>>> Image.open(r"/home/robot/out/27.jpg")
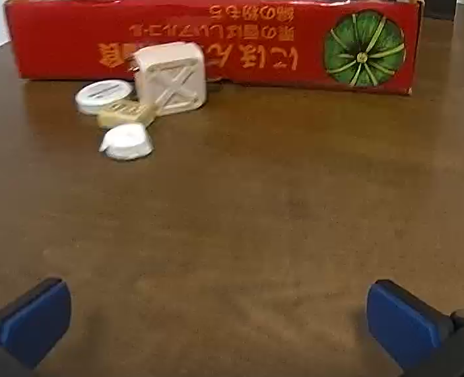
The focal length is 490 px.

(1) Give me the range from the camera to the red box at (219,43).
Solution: 33.7 centimeters.
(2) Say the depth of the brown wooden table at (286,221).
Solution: 23.1 centimeters.
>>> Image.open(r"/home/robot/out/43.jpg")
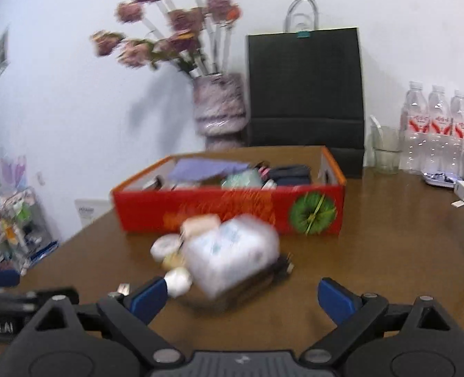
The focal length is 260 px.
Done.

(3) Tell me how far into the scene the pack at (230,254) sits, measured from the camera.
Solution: 22.9 centimeters.
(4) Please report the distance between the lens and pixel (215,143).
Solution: 61.5 centimeters.
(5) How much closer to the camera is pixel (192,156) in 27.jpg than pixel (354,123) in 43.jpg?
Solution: 18.4 centimeters.
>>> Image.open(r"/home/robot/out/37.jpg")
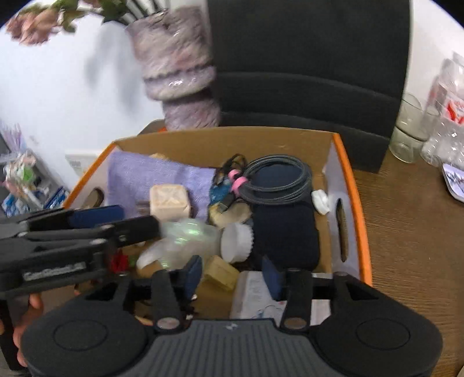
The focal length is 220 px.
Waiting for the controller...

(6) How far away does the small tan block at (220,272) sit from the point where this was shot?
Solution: 18.3 centimeters.
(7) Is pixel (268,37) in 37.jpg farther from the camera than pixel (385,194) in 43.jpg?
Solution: Nope.
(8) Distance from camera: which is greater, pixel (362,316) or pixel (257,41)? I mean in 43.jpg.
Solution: Pixel (257,41).
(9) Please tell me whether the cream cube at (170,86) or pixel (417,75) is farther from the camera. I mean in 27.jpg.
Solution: Pixel (417,75).
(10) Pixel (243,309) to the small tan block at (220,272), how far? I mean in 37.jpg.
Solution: 4.6 centimeters.
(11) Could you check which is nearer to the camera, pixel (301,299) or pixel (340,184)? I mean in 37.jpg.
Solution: Pixel (301,299).
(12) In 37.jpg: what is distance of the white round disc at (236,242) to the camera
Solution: 19.4 centimeters.
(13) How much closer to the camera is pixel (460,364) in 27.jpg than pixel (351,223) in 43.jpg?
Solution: 25.5 centimeters.
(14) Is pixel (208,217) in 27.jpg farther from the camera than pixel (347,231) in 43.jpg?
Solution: Nope.
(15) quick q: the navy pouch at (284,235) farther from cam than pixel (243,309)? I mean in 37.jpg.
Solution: Yep.
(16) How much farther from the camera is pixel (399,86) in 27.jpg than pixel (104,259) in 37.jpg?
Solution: 23.5 centimeters.
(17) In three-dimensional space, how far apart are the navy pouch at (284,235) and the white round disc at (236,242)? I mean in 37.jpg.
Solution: 4.5 centimeters.
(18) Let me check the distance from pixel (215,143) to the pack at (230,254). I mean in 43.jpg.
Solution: 42.3 centimeters.
